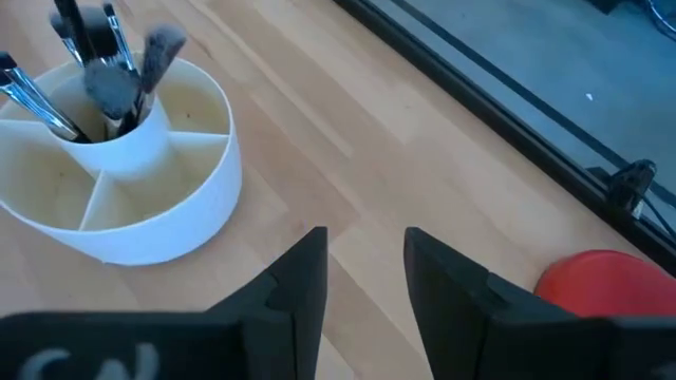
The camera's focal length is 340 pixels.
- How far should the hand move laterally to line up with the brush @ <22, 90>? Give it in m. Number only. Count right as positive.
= -0.179
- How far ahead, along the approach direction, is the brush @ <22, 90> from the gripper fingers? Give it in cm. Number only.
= 9.4
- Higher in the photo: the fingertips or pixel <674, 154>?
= pixel <674, 154>
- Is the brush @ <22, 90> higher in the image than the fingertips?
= yes
